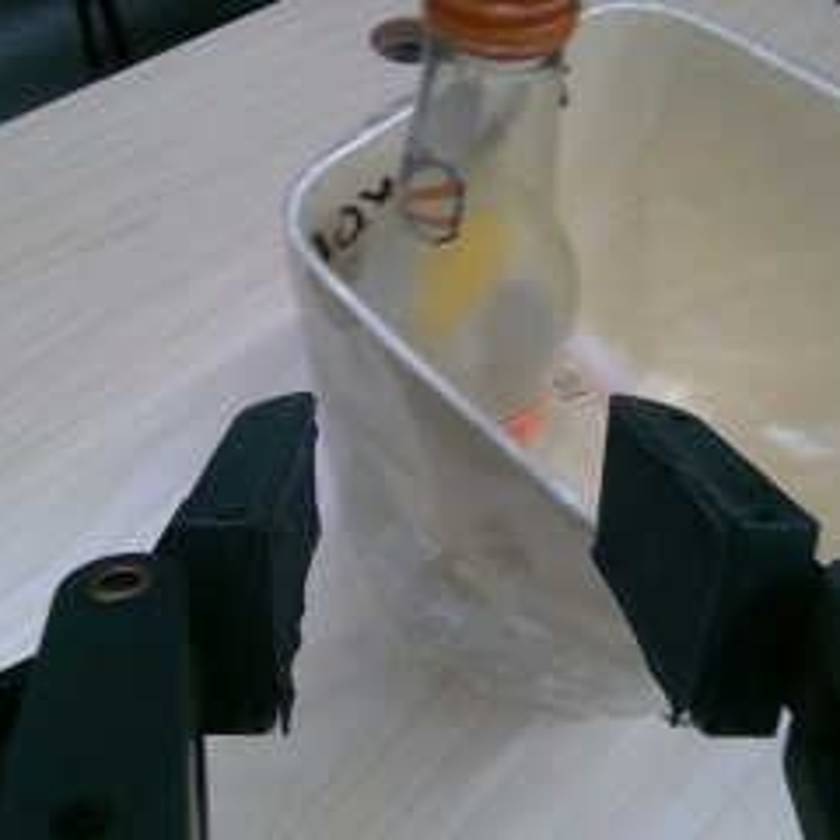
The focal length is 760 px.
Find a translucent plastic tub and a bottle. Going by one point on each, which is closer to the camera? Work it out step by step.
Translucent plastic tub: pixel (838, 288), depth ≈ 24.7 cm
Bottle: pixel (467, 281), depth ≈ 17.5 cm
Depths: 17.5 < 24.7
Closer to the camera: bottle
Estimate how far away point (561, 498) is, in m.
0.15
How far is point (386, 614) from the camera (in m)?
0.20
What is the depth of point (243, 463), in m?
0.09
